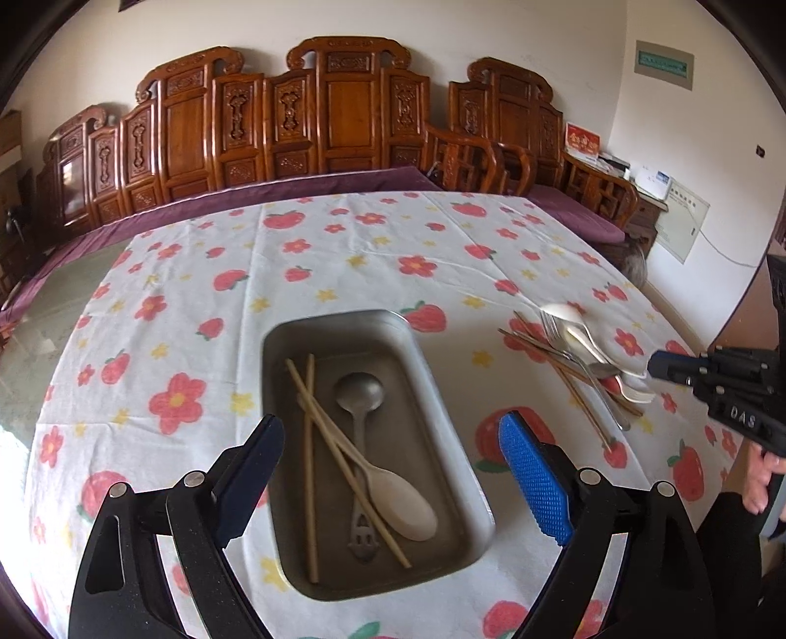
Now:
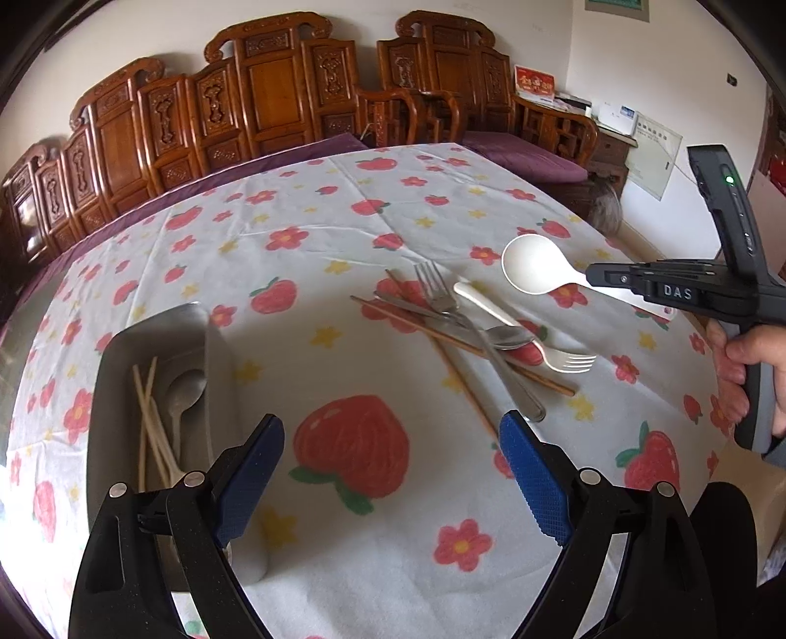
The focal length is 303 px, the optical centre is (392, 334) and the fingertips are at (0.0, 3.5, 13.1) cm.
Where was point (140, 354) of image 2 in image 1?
[295, 348]
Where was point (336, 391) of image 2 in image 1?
[500, 402]
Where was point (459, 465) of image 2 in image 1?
[586, 457]
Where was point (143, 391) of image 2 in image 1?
[305, 387]
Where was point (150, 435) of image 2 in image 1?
[325, 434]
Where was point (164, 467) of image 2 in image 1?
[352, 467]
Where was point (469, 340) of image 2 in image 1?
[581, 371]
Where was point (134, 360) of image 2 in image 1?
[287, 353]
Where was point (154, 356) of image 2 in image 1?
[310, 353]
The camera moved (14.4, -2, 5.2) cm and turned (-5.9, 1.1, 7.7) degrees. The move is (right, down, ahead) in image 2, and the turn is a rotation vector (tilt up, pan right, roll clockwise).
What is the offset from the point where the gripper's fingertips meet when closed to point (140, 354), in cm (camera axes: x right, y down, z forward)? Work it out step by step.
Same point in image 1: (295, 348)
Lens distortion: too large to triangulate
Estimated depth ≈ 20.7 cm
Right of the camera ≈ -23.3 cm
Down from the camera ≈ 1.8 cm
From the fingertips = (right, down, depth) - fingertips = (-23.3, 1.8, 20.7) - (0.0, 3.5, 13.1) = (-23.3, -1.7, 7.6) cm
Between the fingers? no
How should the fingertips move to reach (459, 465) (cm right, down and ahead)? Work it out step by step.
Same point in image 1: (586, 457)
Lens distortion: too large to triangulate
Estimated depth ≈ 18.3 cm
Right of the camera ≈ 4.4 cm
Down from the camera ≈ 8.7 cm
From the fingertips = (right, down, depth) - fingertips = (4.4, 8.7, 18.3) - (0.0, 3.5, 13.1) = (4.4, 5.2, 5.2) cm
Between the fingers? no
